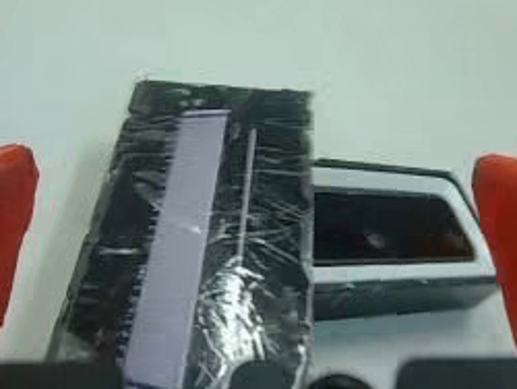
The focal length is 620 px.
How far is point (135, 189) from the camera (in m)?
0.162
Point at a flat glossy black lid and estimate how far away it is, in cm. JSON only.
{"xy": [199, 238], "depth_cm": 15.1}
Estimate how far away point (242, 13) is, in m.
0.302
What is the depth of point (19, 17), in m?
0.223
